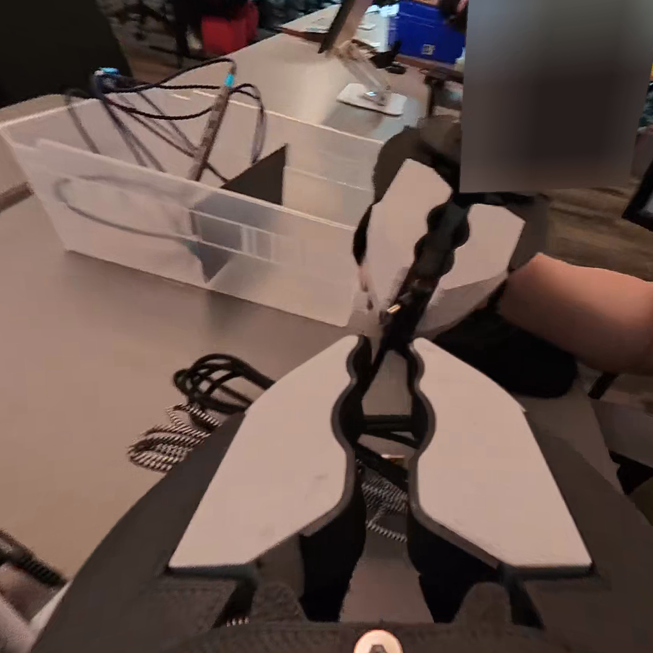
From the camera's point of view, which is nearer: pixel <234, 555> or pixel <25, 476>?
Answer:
pixel <234, 555>
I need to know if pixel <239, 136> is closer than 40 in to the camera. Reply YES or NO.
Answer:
YES
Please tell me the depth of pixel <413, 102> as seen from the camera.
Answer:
~48.5 in
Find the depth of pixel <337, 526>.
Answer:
~2.7 in
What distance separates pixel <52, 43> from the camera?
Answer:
~36.7 in
